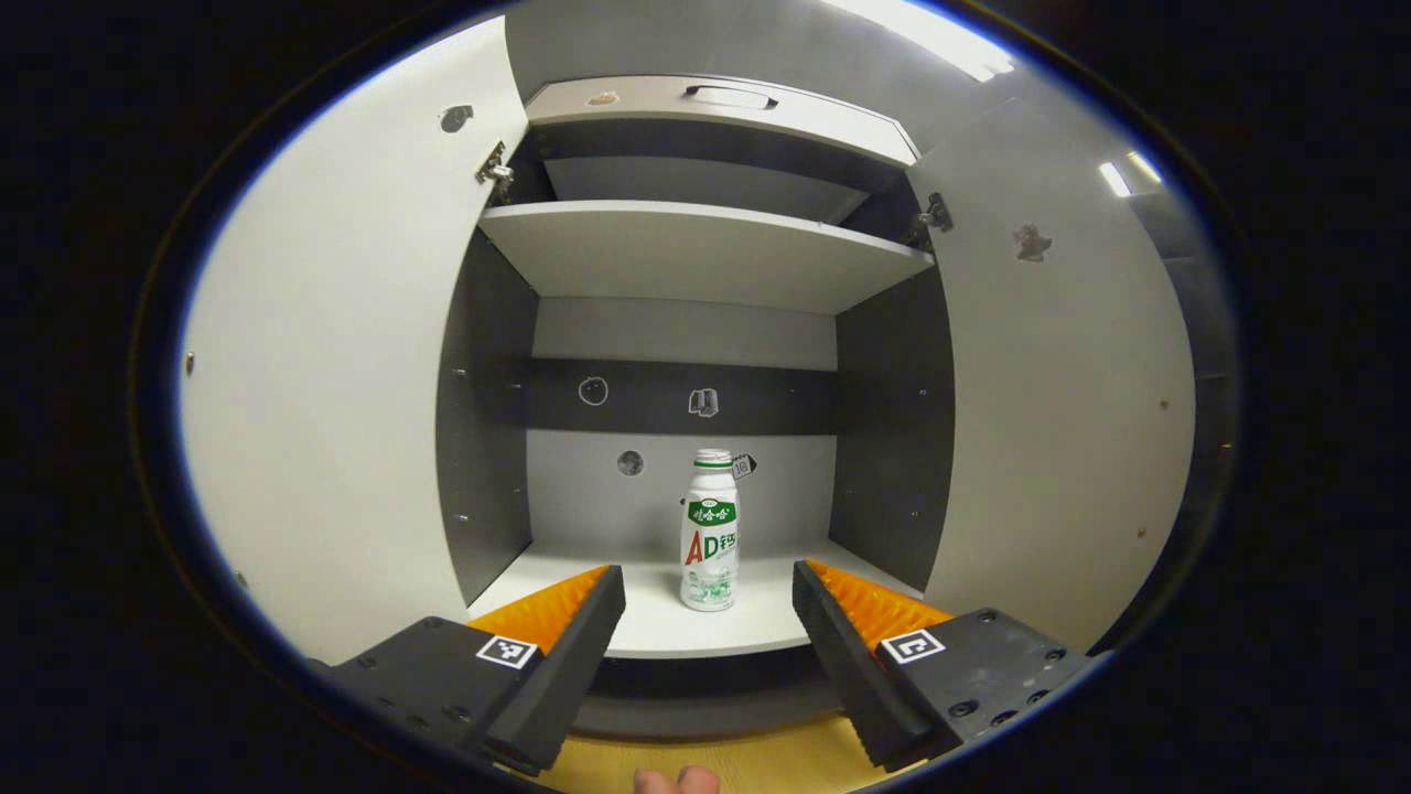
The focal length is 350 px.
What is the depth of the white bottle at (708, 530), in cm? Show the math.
Real size ≈ 6.1 cm
Opposite edges: (680, 530), (739, 531)
Apparent size = √((739 - 680)² + (531 - 530)²) = 59 px
Distance from the camera = focal length × real size / apparent size = 350 × 6.1 / 59 = 36.2 cm
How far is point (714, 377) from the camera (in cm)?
58.0
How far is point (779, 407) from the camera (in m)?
0.596
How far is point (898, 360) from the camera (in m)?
0.423
